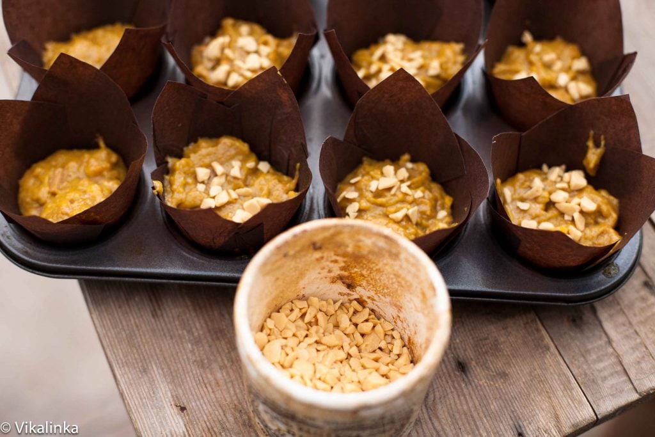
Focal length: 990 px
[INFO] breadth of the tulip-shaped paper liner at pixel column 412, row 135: 0.078m
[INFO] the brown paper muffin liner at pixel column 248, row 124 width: 0.078m
